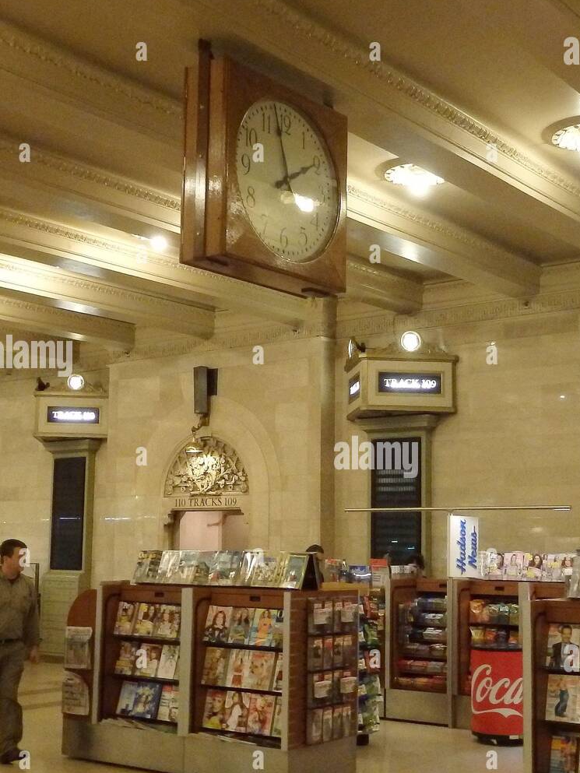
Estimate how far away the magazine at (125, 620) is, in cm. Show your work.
Edges: (128, 602), (122, 635)
Actual span ≈ 27.5 cm
Span in pixels = √((128 - 122)² + (635 - 602)²) = 34 px
Focal length ≈ 940 px
Depth = focal length × actual span / span in pixels = 940 × 27.5 / 34 = 760.3 cm
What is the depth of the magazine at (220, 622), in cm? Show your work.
Edges: (220, 606), (214, 643)
Actual span ≈ 28.2 cm
Span in pixels = √((220 - 214)² + (643 - 606)²) = 37 px
Depth = focal length × actual span / span in pixels = 940 × 28.2 / 37 = 716.4 cm
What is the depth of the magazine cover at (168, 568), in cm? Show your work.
Edges: (168, 550), (168, 583)
Actual span ≈ 27.2 cm
Span in pixels = 583 - 550 = 33 px
Depth = focal length × actual span / span in pixels = 940 × 27.2 / 33 = 774.8 cm
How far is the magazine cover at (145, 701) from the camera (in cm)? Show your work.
Edges: (150, 682), (143, 720)
Actual span ≈ 29.7 cm
Span in pixels = √((150 - 143)² + (720 - 682)²) = 39 px
Depth = focal length × actual span / span in pixels = 940 × 29.7 / 39 = 715.8 cm
